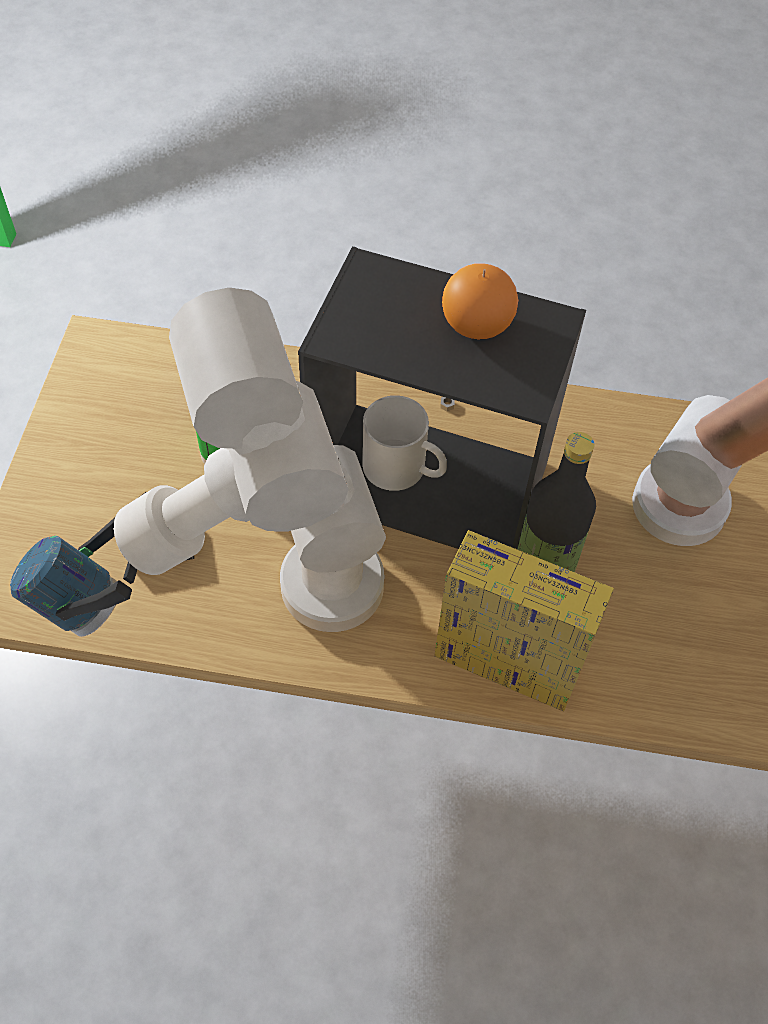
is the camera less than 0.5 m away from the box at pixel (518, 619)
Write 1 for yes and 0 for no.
0
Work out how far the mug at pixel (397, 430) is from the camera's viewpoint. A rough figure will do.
1.5 m
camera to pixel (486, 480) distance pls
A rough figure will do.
1.5 m
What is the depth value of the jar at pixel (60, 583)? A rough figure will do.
1.2 m
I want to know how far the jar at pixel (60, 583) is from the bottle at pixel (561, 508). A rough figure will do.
0.6 m
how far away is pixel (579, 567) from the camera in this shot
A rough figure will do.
1.5 m
